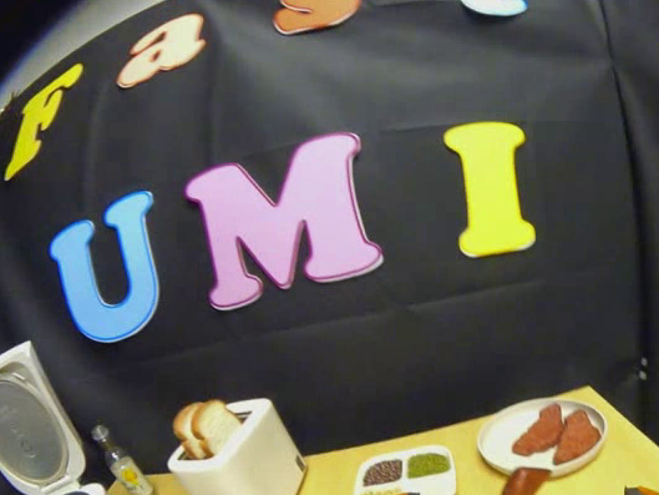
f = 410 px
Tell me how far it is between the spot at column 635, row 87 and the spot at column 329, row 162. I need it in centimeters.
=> It's about 71.0 centimeters.
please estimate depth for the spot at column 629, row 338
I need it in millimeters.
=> The spot at column 629, row 338 sits about 693 millimeters away.
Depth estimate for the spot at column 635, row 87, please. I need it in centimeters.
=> Around 66.5 centimeters.
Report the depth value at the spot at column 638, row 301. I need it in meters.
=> Close to 0.692 meters.
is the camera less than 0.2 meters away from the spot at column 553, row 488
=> No.
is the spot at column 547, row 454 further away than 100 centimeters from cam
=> No.
